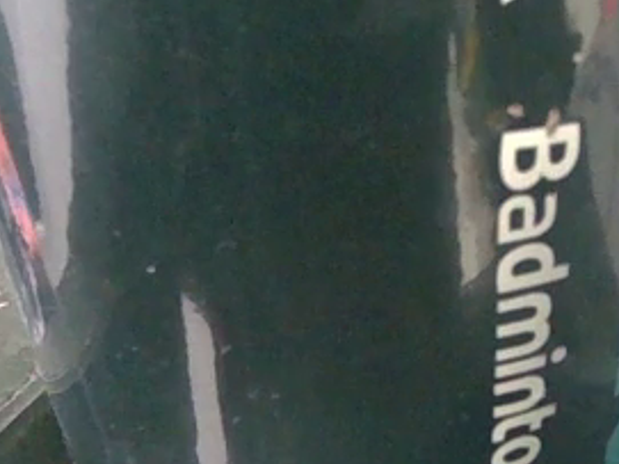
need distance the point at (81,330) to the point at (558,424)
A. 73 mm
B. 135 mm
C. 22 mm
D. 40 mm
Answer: D.
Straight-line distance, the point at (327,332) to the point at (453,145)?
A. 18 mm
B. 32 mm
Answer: A.
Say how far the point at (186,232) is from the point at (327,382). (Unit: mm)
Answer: 16 mm
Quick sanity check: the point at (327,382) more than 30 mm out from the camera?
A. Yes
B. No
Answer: A.
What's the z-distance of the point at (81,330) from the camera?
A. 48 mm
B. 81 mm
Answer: B.
